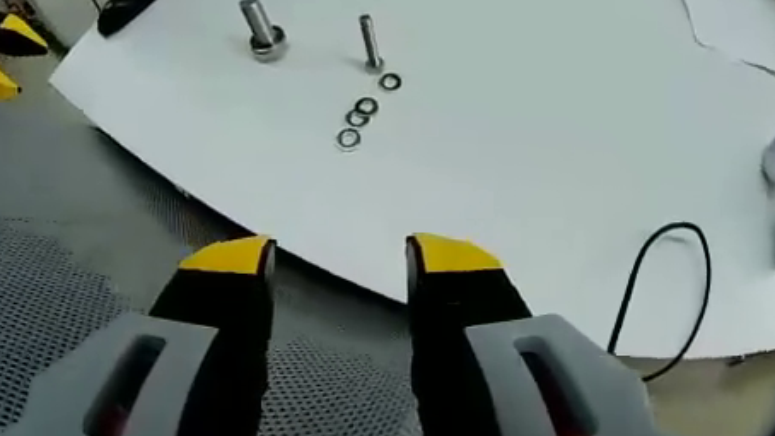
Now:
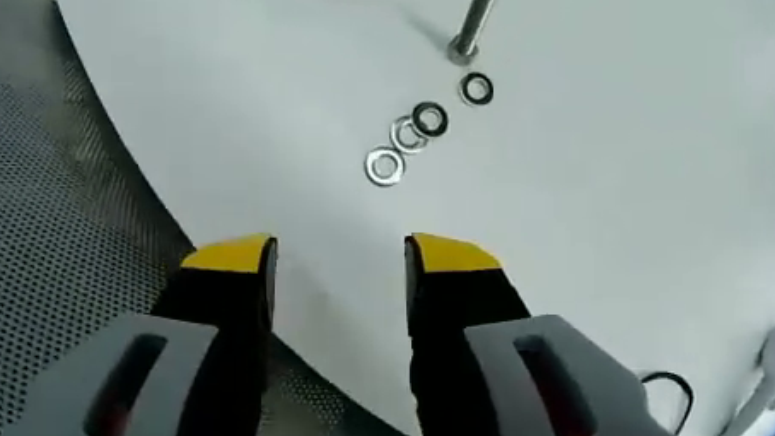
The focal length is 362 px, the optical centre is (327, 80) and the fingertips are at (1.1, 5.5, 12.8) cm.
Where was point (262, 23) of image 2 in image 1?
[250, 92]
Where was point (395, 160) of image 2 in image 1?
[352, 135]
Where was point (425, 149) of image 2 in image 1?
[369, 123]
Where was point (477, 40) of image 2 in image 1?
[378, 55]
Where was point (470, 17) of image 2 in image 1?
[366, 44]
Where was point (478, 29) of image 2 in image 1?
[374, 48]
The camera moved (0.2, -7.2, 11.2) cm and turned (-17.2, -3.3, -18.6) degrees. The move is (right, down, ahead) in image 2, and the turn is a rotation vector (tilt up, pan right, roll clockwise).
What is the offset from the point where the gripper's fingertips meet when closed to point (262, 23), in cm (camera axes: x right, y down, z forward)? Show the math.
In image 1: (250, 92)
Lens distortion: small
Without the rotation = (250, 92) rotated by (17.2, 3.3, 18.6) degrees = (287, -40)
Shift in y = -40 - 23 = -63 px
Pixels from centre = -40 - 80 = -120 px
Depth = (focal length * move down - pixels from centre * move ahead) / shift = (362 * (-7.2) - (-120) * 11.2) / (-63) = (-2606.4 - (-1344)) / (-63) = -1262.4 / (-63) = 20.0 cm
Right of the camera = (x - centre x) * depth / focal length = (262 - 327) * 20.0 / 362 = -3.6 cm
Down from the camera = (y - centre y) * depth / focal length = (23 - 80) * 20.0 / 362 = -3.1 cm
Offset = (right, down, depth) - fingertips = (-3.6, -3.1, 20.0) - (1.1, 5.5, 12.8) = (-4.7, -8.6, 7.2) cm
Between the fingers? no
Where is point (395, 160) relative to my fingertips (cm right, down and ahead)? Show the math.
In image 1: (352, 135)
Lens distortion: small
Without the rotation = (352, 135) rotated by (17.2, 3.3, 18.6) degrees = (371, 36)
Shift in y = 36 - 160 = -124 px
Pixels from centre = 36 - 80 = -44 px
Depth = (focal length * move down - pixels from centre * move ahead) / shift = (362 * (-7.2) - (-44) * 11.2) / (-124) = (-2606.4 - (-492.8)) / (-124) = -2113.6 / (-124) = 17.0 cm
Right of the camera = (x - centre x) * depth / focal length = (395 - 327) * 17.0 / 362 = 3.2 cm
Down from the camera = (y - centre y) * depth / focal length = (160 - 80) * 17.0 / 362 = 3.8 cm
Offset = (right, down, depth) - fingertips = (3.2, 3.8, 17.0) - (1.1, 5.5, 12.8) = (2.1, -1.7, 4.2) cm
Between the fingers? no
